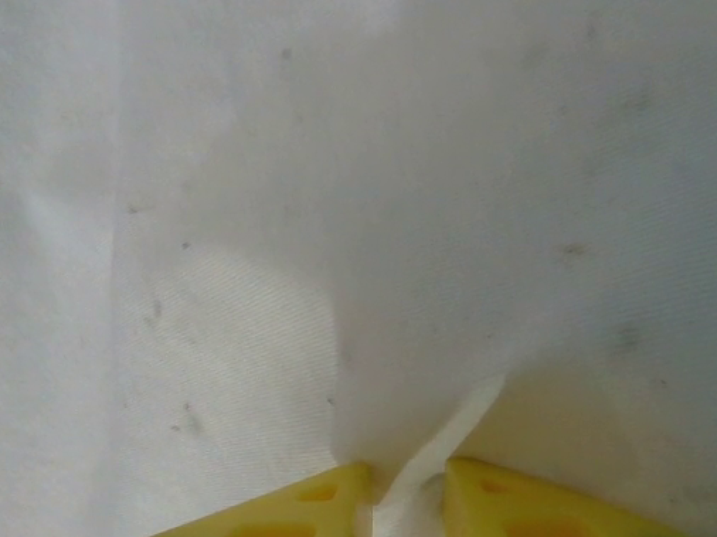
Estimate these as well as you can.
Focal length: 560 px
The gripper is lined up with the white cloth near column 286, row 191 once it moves 0.9 inches to the left and 1.6 inches up.
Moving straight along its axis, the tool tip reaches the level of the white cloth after 1.3 inches.
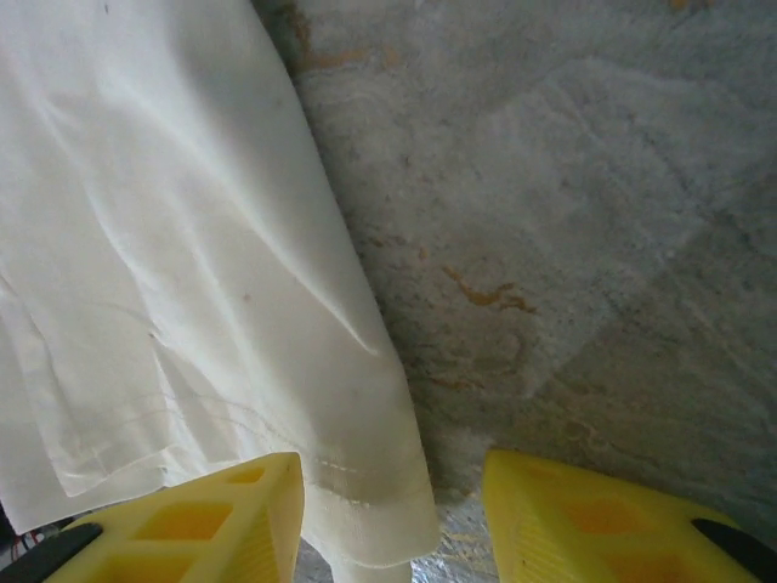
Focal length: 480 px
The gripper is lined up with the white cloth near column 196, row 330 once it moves 2.0 inches to the left and 0.5 inches up.
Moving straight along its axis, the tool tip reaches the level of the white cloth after 1.4 inches.
